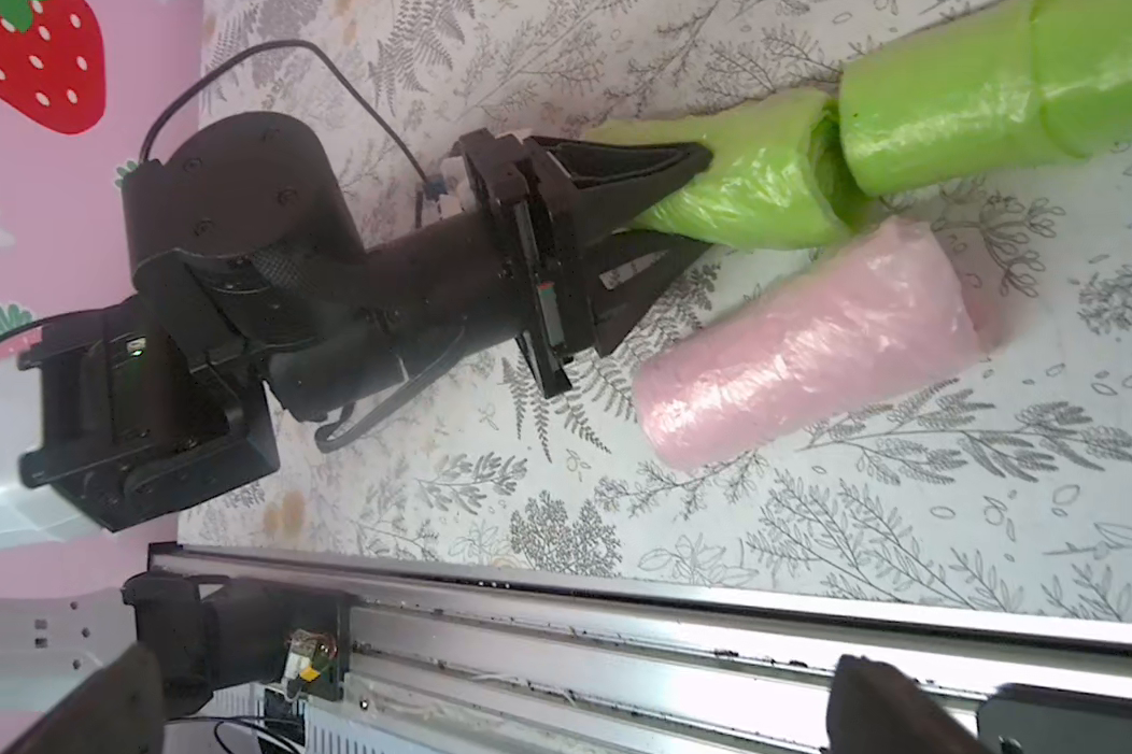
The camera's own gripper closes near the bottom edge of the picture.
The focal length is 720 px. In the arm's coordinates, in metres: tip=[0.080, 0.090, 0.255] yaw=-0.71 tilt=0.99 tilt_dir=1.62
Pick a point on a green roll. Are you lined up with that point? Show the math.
Green roll: pixel (754, 175)
Where the gripper would land if it went straight down: (988, 543)
Offset right in the image ≈ -0.055 m
Offset up in the image ≈ 0.133 m
Image right, in the arm's axes = (cos(yaw), sin(yaw)) = (cos(-0.71), sin(-0.71)) = (0.758, -0.652)
Image up, in the arm's axes = (-sin(yaw), cos(yaw)) = (0.652, 0.758)
Move = offset right · image right + offset up · image up = -0.055 · (0.758, -0.652) + 0.133 · (0.652, 0.758) = (0.045, 0.137) m
Target = tip + move = (0.080, 0.090) + (0.045, 0.137) = (0.125, 0.227) m
Distance to move = √(0.045² + 0.137²) = 0.144 m
Lined up (within 0.02 m)? 0.144 ≥ 0.02, so no
